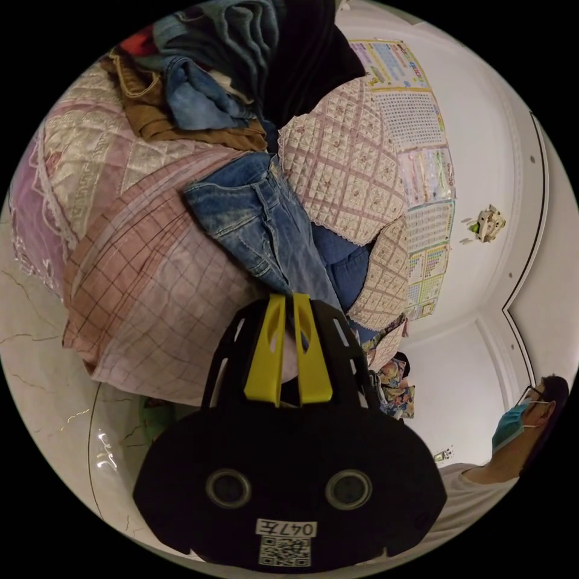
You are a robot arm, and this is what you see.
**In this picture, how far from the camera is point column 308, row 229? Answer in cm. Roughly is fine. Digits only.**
74

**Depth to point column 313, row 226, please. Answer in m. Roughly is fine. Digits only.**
0.84

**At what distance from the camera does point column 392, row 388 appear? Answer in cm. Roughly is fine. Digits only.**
248

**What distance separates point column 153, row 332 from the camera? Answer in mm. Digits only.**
120

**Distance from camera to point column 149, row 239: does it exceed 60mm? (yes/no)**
Yes.

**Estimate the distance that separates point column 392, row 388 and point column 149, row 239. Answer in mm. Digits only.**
3520

